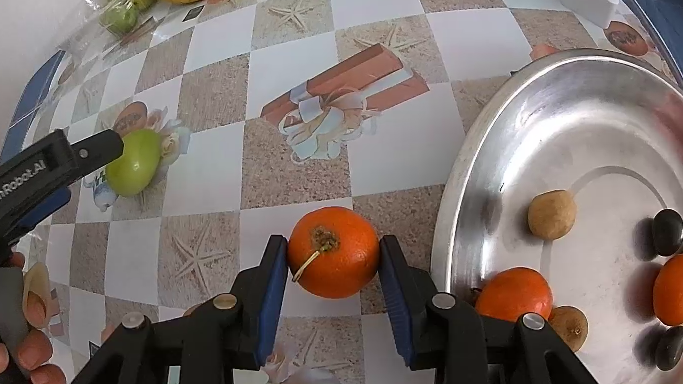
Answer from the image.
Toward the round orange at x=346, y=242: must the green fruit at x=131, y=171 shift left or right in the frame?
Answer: right
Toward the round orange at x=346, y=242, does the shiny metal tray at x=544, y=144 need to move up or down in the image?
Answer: down
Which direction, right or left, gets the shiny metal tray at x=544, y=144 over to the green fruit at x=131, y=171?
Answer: left
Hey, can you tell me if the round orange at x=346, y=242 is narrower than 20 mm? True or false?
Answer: false
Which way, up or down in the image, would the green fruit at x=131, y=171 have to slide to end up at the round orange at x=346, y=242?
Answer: down
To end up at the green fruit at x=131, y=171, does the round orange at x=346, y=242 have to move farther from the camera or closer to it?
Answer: farther
